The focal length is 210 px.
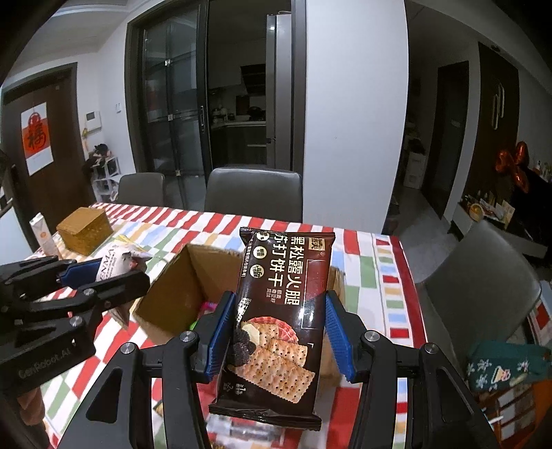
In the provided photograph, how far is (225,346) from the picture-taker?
87 millimetres

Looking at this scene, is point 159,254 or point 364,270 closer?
point 364,270

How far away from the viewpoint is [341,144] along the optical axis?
3.700 feet

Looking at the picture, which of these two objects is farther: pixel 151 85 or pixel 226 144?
pixel 226 144

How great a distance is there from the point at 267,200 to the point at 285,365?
2.197 feet

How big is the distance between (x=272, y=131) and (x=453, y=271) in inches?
55.77

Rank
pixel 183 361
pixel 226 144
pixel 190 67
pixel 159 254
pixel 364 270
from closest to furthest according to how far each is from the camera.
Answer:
pixel 183 361, pixel 364 270, pixel 159 254, pixel 190 67, pixel 226 144

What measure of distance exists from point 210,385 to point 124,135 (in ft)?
6.915

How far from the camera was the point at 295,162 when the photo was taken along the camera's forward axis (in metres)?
1.273

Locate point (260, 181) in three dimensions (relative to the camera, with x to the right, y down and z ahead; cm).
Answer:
(-6.4, -19.8, 72.8)

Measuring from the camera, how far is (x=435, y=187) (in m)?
2.308

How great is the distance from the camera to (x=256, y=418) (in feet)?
0.236

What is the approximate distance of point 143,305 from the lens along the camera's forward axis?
0.687 ft

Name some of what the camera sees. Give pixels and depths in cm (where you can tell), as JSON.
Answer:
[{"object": "dark brown soda cracker packet", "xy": [286, 303], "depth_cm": 10.7}, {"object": "white packet", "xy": [116, 260], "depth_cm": 11.2}, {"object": "white carton", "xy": [43, 233]}]

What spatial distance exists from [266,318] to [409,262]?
1800 mm

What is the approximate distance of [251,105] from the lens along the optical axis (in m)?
3.083

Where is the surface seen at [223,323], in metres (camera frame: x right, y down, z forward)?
(-0.025, 0.038, 0.088)

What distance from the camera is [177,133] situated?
1453 mm
